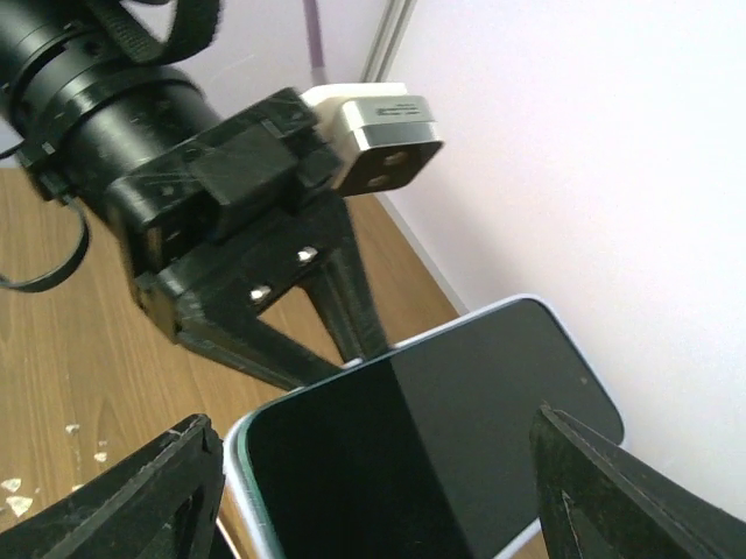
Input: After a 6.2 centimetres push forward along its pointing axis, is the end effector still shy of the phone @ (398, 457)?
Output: No
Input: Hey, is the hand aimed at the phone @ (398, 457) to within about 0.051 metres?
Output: Yes
